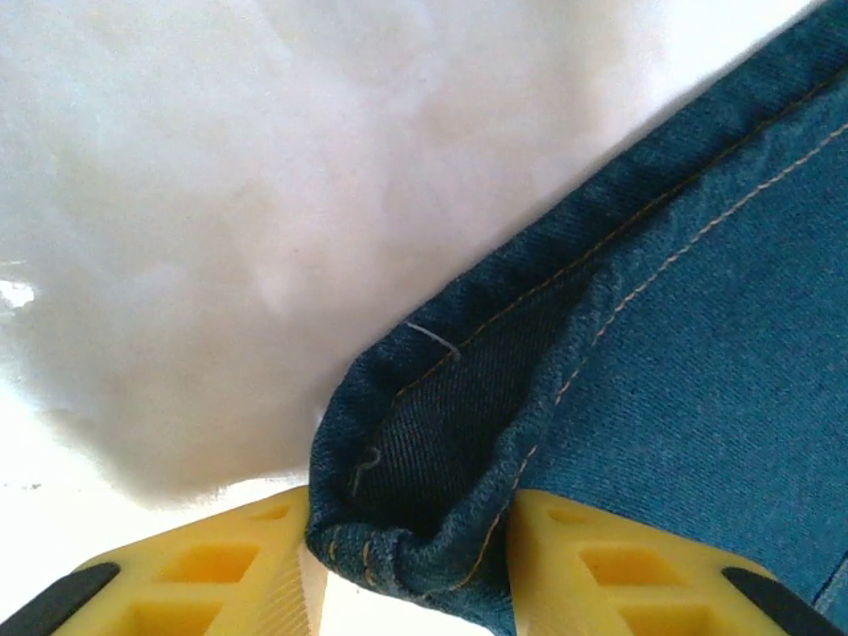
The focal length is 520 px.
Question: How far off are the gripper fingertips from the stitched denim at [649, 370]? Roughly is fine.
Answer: 6 centimetres away.

